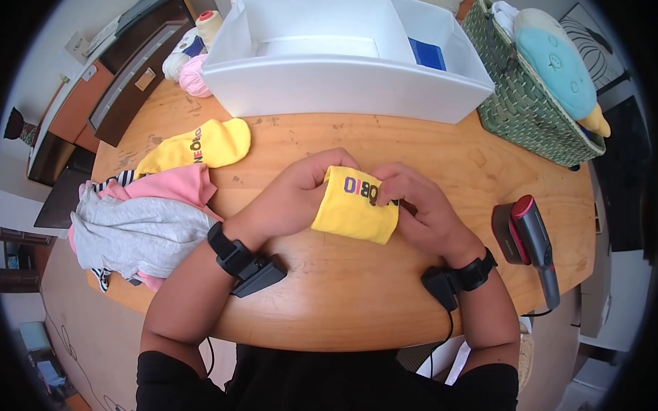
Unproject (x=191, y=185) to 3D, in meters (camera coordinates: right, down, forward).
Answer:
(-0.177, -0.027, 0.241)

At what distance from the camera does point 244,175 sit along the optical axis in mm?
290

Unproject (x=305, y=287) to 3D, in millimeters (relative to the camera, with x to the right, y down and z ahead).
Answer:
(-31, 108, 274)

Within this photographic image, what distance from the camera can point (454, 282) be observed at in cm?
24.2

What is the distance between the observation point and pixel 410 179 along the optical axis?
0.647ft

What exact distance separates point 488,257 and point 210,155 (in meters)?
0.411

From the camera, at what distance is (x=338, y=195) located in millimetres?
214

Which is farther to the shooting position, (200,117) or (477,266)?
(200,117)

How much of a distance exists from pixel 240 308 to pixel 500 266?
1.412 ft

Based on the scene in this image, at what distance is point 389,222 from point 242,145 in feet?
0.719

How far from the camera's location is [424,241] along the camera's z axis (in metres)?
0.228

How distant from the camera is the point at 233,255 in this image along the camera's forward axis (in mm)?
208

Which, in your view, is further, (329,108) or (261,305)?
(329,108)

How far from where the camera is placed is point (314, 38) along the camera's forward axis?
0.325 m

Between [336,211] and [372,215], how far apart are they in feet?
0.127

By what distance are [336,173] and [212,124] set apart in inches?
8.57

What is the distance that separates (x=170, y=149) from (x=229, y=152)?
0.108 metres

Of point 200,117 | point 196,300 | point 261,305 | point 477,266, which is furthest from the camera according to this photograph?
point 200,117

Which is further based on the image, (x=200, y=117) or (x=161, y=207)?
(x=200, y=117)

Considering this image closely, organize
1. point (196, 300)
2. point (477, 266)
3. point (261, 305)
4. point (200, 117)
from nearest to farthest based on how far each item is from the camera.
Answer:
1. point (196, 300)
2. point (477, 266)
3. point (261, 305)
4. point (200, 117)

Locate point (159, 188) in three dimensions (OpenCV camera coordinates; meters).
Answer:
(-0.222, -0.024, 0.224)

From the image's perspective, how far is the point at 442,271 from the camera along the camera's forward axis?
24.8 centimetres

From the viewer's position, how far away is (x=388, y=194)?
209 mm
